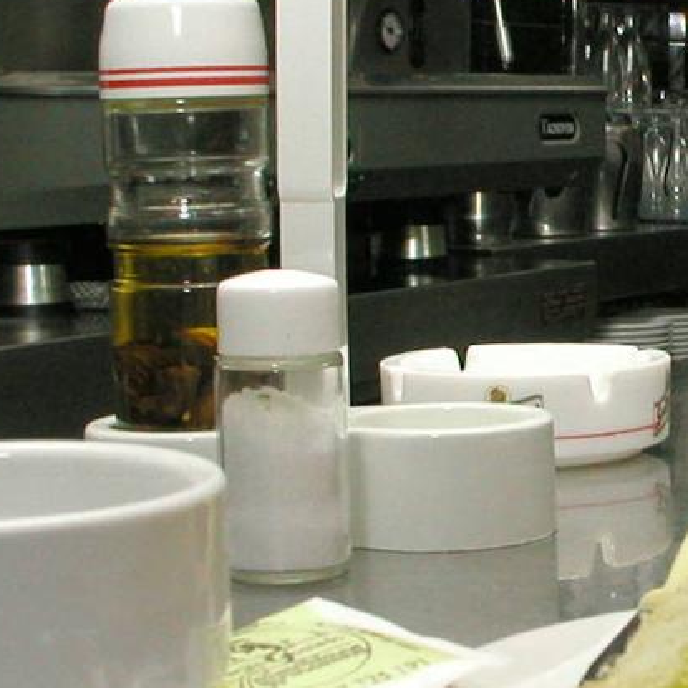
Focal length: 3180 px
1. The salt shaker near (282, 425) width?
A) 1.2 inches
B) 2.4 inches
A
2. I want to know how far the salt shaker near (282, 425) is from the camera.
A) 57.2 inches
B) 16.1 inches
C) 8.5 inches
D) 30.3 inches
D
3. Work out how far the bottle with white cap near (179, 188) is from the camera's viewpoint.
A) 33.1 inches
B) 20.6 inches
C) 53.2 inches
A
